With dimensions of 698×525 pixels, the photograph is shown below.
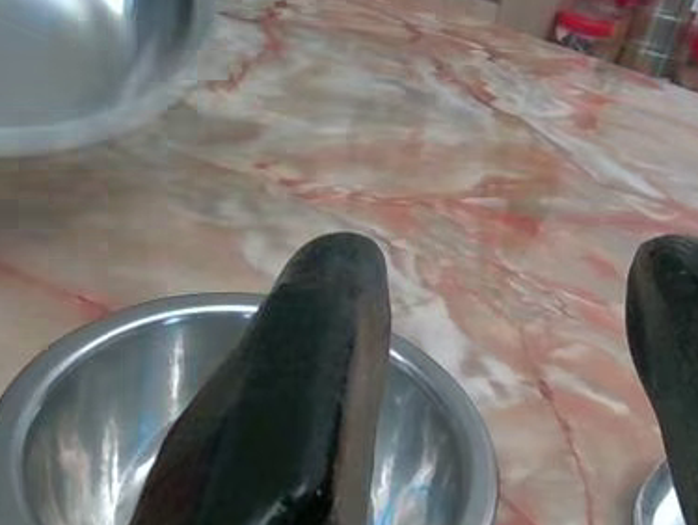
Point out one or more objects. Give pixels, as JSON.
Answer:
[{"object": "small bowl", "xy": [112, 451]}]

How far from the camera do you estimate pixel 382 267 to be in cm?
9.3

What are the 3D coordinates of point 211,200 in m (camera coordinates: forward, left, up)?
(0.368, 0.065, 0.029)

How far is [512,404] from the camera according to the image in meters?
0.268

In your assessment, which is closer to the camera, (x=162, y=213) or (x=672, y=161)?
(x=162, y=213)

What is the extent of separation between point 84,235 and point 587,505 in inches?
8.77

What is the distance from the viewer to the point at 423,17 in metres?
0.827

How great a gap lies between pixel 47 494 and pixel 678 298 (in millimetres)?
142

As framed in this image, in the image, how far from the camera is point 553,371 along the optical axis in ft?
0.953

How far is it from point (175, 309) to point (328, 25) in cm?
54.8

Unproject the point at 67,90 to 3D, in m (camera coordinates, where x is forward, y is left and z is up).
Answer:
(0.289, 0.103, 0.063)

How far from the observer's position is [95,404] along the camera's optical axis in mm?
203

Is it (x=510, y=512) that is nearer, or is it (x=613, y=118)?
(x=510, y=512)

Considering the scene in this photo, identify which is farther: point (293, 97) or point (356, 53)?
point (356, 53)

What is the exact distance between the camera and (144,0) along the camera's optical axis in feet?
0.987

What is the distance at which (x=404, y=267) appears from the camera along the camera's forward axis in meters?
0.344

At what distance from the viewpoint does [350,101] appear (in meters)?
0.536

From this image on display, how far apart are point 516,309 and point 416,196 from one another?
0.111 m
